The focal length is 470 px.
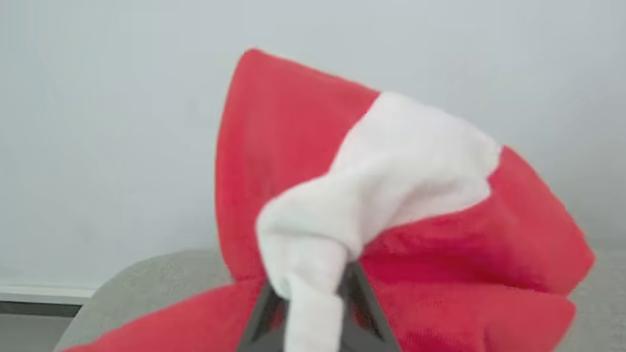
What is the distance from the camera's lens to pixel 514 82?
44.2cm

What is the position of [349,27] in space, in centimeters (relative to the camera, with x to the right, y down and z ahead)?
(3.3, -13.4, 43.6)

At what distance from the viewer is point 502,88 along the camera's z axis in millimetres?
446

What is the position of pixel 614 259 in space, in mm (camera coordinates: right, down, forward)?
(180, 50, 283)

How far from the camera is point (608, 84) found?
16.81 inches

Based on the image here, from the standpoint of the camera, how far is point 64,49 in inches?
19.45

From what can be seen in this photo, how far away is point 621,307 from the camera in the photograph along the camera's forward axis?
25.3 centimetres

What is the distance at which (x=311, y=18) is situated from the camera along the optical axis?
43.8 centimetres

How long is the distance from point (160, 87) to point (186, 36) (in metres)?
0.067

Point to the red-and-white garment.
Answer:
(458,251)

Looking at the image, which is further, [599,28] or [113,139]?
[113,139]

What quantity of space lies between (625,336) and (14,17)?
57.6 centimetres

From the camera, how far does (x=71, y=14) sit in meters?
0.472

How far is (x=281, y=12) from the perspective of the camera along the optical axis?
1.441 feet

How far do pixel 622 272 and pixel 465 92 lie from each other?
0.228 meters

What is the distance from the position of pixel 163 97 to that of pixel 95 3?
109 mm

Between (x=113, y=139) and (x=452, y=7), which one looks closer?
(x=452, y=7)
